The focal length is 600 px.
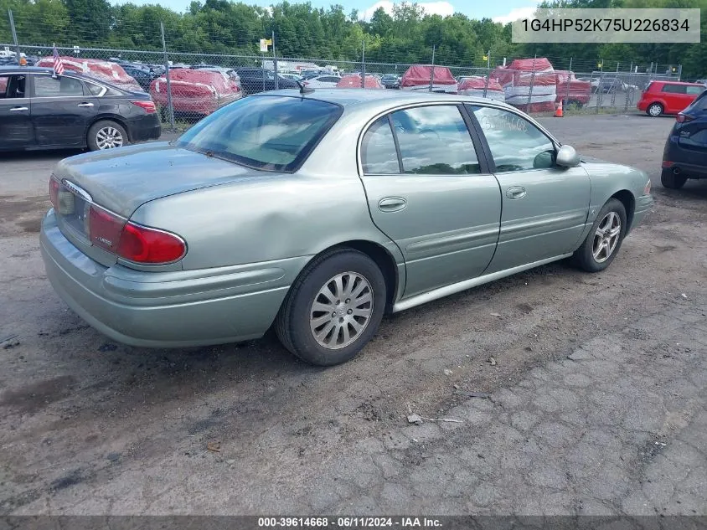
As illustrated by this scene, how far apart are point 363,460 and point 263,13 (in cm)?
8145

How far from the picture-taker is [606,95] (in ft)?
99.8

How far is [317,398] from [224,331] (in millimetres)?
617

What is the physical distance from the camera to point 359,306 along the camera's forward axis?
3533 millimetres

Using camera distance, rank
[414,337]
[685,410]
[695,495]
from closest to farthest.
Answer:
[695,495] < [685,410] < [414,337]

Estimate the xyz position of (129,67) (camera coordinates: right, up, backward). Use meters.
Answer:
(-8.84, 7.80, -23.73)

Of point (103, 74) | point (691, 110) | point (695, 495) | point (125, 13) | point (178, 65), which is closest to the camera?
point (695, 495)

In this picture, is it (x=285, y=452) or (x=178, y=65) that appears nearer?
(x=285, y=452)

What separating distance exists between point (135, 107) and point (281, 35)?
39.9 m

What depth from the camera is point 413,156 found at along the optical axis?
3724 millimetres

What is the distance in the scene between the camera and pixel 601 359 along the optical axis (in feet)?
12.2

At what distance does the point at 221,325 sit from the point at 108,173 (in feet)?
3.51

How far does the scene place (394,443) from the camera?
2.85m

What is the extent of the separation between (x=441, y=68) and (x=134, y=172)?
21.8 meters

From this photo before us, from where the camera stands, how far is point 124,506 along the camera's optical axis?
239 cm

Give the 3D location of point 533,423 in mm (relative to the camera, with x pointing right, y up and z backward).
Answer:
(911, -803, -3048)

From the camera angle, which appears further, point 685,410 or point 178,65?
point 178,65

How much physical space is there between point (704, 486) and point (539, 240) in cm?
219

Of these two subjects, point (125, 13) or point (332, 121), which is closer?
point (332, 121)

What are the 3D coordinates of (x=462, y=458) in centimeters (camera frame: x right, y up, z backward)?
(50, -89, -277)

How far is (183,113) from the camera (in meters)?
15.3

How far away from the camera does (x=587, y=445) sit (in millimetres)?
2894

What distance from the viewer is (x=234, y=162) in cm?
353
